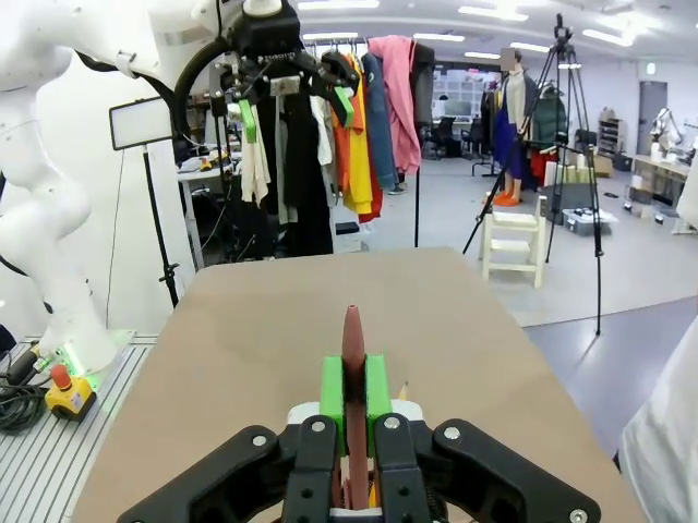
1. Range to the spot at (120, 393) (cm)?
68.3
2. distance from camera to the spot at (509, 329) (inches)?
23.2
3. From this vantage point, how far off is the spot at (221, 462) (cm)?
9.2
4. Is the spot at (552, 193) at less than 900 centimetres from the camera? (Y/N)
Y
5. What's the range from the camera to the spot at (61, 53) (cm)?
52.1
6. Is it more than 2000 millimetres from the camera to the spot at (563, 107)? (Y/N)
Y
